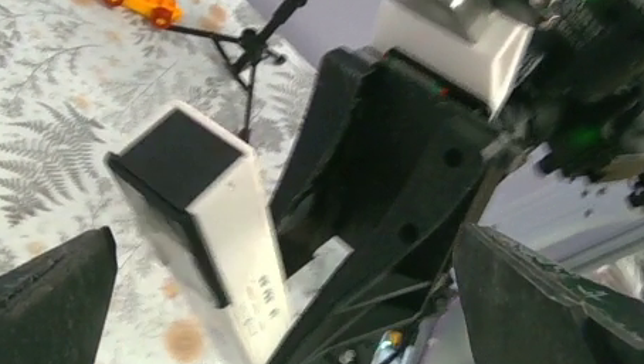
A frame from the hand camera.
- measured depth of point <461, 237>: 14.9 cm
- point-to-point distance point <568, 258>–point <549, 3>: 86.4 cm
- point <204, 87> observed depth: 77.5 cm
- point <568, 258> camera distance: 98.0 cm
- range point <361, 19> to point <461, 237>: 78.6 cm
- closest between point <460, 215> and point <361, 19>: Point <460, 215>
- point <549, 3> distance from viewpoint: 19.5 cm
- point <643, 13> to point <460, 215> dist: 10.6 cm
